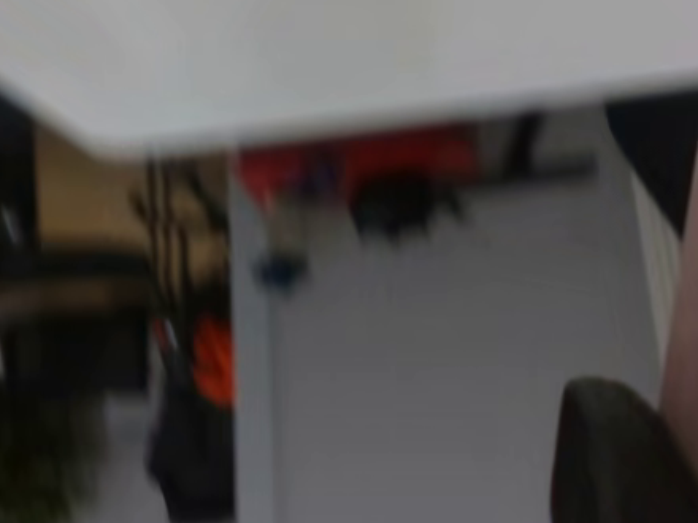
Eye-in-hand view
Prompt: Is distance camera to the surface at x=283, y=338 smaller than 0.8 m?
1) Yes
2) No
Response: 2) No

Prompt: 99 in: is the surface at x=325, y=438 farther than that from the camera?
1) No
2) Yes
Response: 1) No

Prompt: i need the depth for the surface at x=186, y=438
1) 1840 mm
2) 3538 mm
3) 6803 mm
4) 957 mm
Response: 2) 3538 mm

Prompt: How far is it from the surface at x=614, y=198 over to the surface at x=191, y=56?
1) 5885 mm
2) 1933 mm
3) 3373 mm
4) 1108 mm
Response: 4) 1108 mm

